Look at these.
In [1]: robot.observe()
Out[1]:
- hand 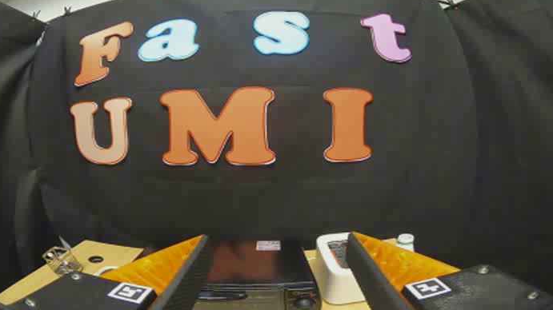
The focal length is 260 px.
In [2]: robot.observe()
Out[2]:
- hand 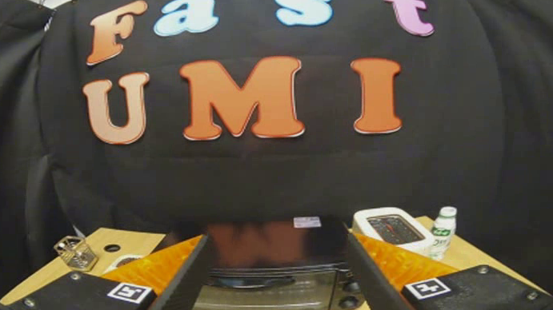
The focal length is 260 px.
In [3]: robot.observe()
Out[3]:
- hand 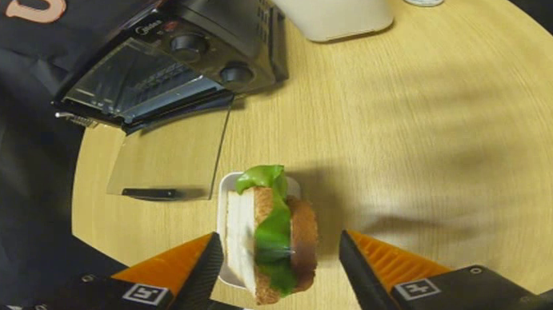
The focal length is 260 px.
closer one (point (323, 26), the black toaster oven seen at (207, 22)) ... the black toaster oven seen at (207, 22)
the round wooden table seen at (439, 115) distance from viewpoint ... 21.9 cm
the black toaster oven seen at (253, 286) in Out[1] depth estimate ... 35.3 cm
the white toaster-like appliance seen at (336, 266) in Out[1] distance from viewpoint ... 46.6 cm
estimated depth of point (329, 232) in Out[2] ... 41.3 cm
